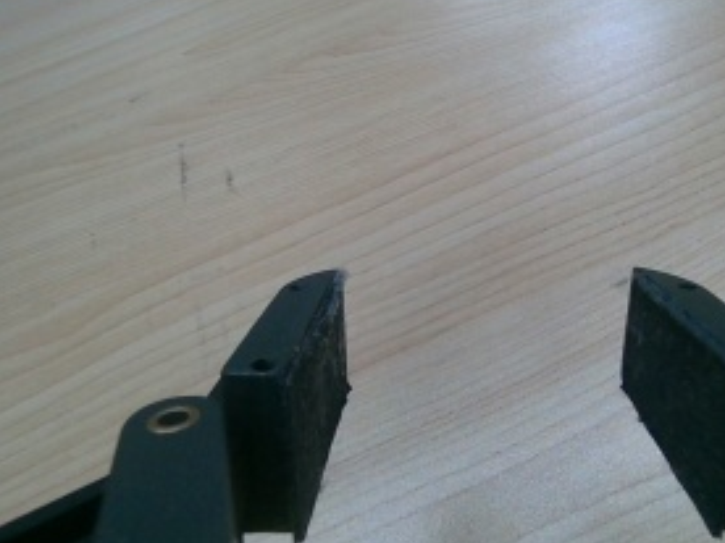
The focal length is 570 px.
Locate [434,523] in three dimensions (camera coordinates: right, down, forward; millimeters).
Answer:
(20, 70, 155)

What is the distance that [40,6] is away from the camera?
42.3 cm

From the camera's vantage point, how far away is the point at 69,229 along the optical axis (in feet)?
0.894

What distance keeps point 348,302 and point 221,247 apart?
0.214 ft

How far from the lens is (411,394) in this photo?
179mm

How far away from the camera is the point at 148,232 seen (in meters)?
0.257

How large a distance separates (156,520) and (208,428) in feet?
0.048

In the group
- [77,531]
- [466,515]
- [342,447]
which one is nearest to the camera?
[77,531]

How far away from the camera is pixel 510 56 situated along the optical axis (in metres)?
0.260

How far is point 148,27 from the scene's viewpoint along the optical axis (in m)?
0.365

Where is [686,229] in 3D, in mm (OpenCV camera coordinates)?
(111, -14, 183)

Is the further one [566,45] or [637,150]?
[566,45]

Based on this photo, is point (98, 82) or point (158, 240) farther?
point (98, 82)

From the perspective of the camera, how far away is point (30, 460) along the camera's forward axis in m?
0.207

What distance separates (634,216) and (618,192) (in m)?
0.012

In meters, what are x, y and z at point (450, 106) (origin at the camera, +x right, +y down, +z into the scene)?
(0.040, -0.074, 0.252)

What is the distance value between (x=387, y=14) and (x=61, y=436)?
247mm

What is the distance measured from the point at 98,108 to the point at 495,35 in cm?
21.4

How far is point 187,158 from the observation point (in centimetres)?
28.0

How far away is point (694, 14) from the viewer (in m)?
0.243

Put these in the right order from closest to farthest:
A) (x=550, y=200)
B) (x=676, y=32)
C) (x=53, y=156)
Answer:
(x=550, y=200)
(x=676, y=32)
(x=53, y=156)

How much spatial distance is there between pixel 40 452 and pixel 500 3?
0.918 ft

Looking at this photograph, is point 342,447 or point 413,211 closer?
point 342,447
